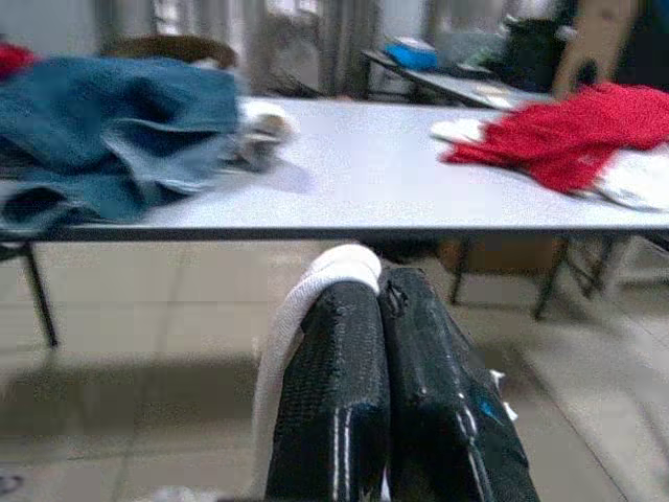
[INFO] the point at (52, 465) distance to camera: 91.6cm
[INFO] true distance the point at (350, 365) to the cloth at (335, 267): 3.0cm
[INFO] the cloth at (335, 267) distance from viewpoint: 8.7cm
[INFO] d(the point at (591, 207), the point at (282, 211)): 39.1cm
